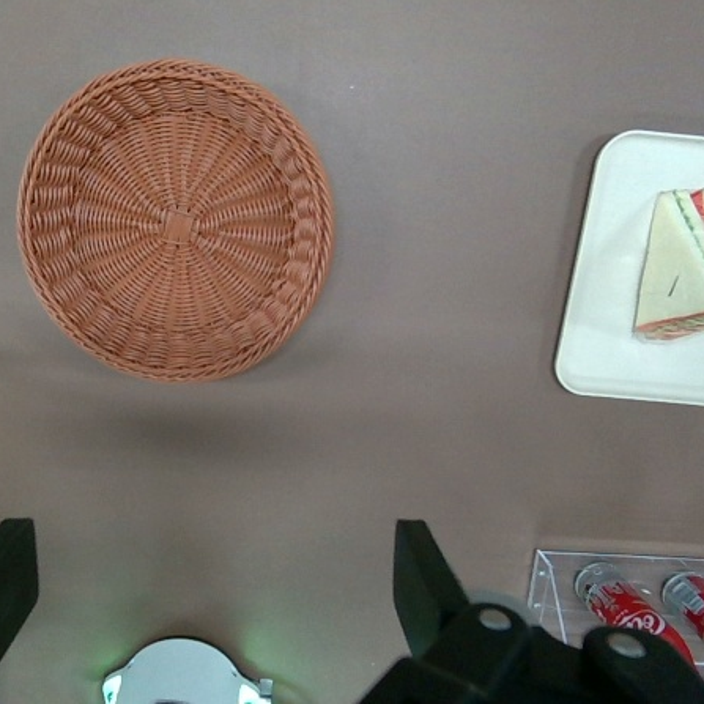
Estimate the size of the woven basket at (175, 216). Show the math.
Real size ≈ 29.1 cm
Edge pixels: (174, 60), (174, 380)
Size in the image = 380 - 60 = 320 px
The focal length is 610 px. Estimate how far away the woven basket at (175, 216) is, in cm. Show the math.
Distance from the camera = focal length * real size / size in the image = 610 * 29.1 / 320 = 55.5 cm
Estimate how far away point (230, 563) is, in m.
0.698
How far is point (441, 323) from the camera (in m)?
0.631
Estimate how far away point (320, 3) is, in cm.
56.7
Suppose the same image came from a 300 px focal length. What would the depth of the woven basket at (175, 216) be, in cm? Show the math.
Distance from the camera = focal length * real size / size in the image = 300 * 29.1 / 320 = 27.3 cm
